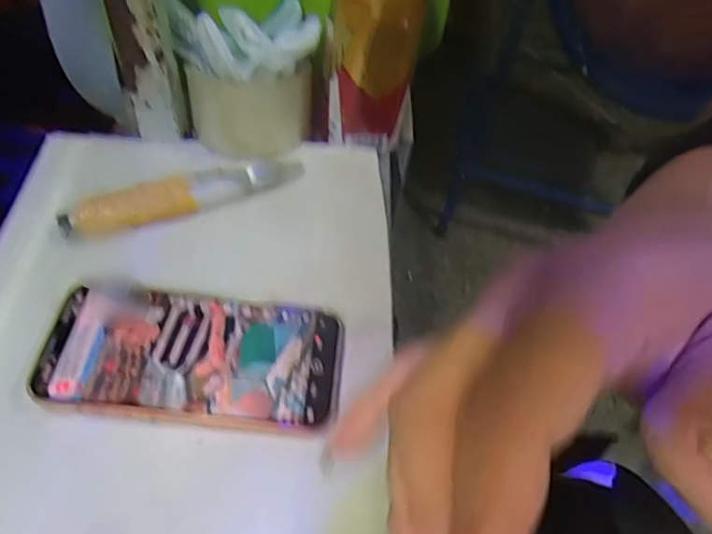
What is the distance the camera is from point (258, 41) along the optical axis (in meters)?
0.422

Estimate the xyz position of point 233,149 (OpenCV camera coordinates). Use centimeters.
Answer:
(-9.6, -9.2, 45.6)

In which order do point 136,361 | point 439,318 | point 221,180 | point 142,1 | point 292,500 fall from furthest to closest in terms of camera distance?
point 439,318
point 221,180
point 142,1
point 136,361
point 292,500

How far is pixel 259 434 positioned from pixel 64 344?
12.4 centimetres

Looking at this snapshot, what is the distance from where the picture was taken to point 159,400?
31.1 cm

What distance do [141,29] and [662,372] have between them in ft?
1.190

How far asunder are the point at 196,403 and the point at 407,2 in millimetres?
280

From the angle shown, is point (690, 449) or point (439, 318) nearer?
point (690, 449)

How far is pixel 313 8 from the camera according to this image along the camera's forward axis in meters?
0.440

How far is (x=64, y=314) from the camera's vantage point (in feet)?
1.106

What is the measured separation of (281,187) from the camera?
0.424 metres

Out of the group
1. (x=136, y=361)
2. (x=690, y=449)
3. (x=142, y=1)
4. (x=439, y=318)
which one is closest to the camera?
(x=690, y=449)

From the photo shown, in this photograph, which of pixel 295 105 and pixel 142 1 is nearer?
pixel 142 1

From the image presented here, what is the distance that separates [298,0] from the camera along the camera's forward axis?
1.436ft

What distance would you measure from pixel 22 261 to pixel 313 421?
0.215m

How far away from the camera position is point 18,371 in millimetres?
322

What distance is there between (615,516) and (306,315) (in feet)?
0.819

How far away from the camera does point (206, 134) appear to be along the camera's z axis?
453 mm

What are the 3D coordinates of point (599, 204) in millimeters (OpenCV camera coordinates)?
(609, -155, 1453)

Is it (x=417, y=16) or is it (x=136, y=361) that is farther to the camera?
(x=417, y=16)

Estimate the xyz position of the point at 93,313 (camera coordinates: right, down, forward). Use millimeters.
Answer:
(-154, 27, 341)

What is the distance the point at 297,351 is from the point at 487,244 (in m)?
1.270

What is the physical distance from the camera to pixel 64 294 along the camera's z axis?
1.161 ft
